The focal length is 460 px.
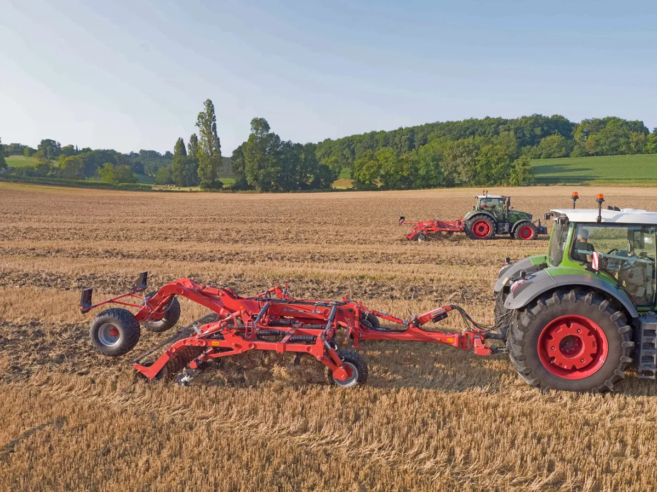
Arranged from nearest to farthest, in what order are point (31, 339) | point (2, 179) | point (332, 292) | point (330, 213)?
point (31, 339) < point (332, 292) < point (330, 213) < point (2, 179)

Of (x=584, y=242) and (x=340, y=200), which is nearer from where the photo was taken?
(x=584, y=242)

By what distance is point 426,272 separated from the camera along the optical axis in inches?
423

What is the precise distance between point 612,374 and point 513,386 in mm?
934

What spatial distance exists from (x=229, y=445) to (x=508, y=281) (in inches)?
156

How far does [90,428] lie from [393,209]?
2872 centimetres

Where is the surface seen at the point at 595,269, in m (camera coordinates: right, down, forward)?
(2.77, 0.24, 4.80)

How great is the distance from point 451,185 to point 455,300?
5983 centimetres

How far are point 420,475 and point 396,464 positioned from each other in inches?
8.3

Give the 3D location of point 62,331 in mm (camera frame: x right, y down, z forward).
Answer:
(-3718, 1201, 6468)

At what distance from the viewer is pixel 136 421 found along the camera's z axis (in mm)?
4181

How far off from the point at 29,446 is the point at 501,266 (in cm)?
1054

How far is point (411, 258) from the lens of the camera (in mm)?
12741

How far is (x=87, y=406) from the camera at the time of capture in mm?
4467

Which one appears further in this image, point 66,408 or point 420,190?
point 420,190

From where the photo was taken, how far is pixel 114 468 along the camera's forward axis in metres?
3.55

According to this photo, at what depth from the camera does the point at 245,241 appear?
1627 cm

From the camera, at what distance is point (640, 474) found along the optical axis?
3.51m

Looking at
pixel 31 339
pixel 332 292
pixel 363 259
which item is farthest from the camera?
pixel 363 259

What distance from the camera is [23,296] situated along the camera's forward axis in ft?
27.2

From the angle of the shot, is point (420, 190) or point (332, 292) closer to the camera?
point (332, 292)

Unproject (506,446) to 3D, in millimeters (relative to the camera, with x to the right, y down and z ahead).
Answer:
(1462, 1650, 3810)

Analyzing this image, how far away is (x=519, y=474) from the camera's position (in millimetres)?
3532
